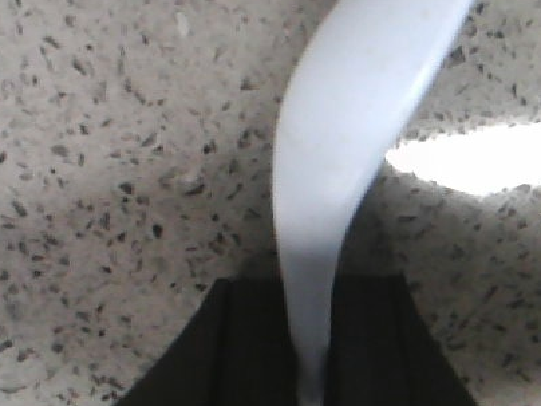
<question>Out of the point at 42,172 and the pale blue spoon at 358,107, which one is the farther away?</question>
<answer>point at 42,172</answer>
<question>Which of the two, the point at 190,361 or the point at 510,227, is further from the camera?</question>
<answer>point at 510,227</answer>
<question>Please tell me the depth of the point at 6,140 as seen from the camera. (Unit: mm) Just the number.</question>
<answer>131</answer>
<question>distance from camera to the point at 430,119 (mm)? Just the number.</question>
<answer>125</answer>
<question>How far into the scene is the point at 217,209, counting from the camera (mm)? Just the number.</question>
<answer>132</answer>
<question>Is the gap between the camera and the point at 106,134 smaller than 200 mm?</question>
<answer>yes</answer>
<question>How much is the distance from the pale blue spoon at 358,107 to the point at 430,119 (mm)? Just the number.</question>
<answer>41</answer>
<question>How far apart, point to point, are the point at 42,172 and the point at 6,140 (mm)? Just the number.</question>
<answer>9</answer>
